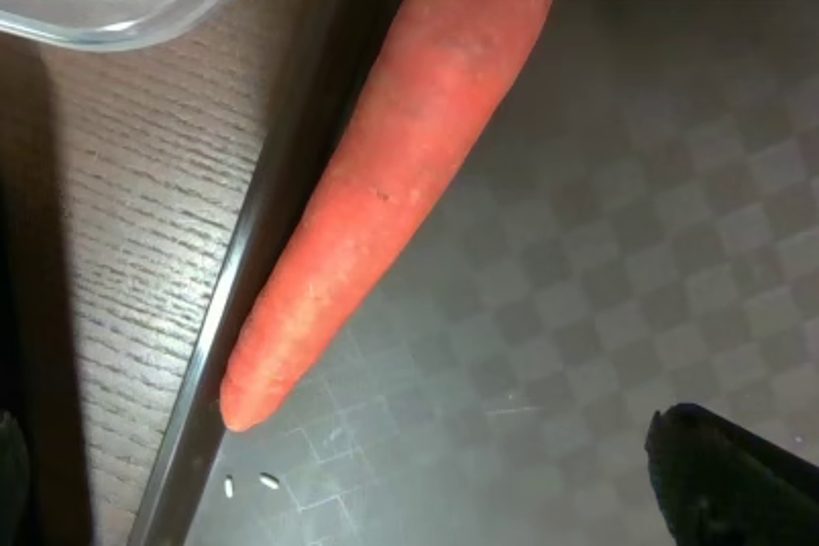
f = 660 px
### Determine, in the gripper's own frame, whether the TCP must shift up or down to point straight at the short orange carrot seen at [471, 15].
up

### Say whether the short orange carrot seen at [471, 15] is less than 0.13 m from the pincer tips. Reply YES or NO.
YES

